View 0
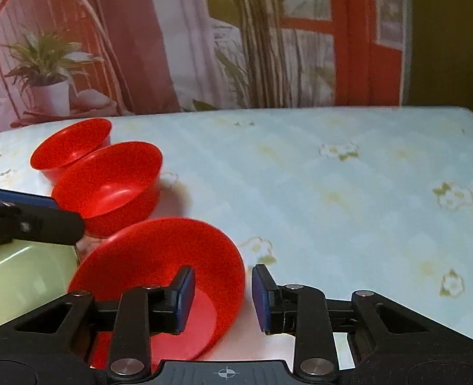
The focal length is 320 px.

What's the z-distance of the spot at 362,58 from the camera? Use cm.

Approximately 42.1cm

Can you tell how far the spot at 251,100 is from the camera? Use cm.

Approximately 53.4cm

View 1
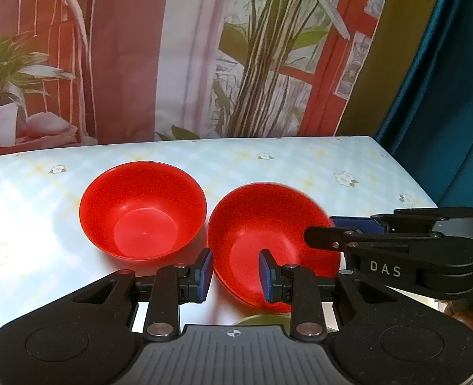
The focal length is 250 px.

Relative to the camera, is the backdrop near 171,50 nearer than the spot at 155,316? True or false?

False

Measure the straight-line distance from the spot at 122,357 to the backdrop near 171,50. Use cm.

Approximately 39.9cm

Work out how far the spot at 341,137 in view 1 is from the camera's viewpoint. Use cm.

Approximately 52.4cm

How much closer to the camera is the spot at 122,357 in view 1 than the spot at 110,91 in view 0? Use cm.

56.1cm

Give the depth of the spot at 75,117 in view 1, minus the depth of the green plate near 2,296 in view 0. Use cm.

13.0cm

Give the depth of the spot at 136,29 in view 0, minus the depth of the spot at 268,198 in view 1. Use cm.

27.4cm

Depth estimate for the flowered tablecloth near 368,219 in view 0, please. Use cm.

Approximately 26.1cm

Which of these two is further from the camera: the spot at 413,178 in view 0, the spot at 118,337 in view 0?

The spot at 413,178 in view 0

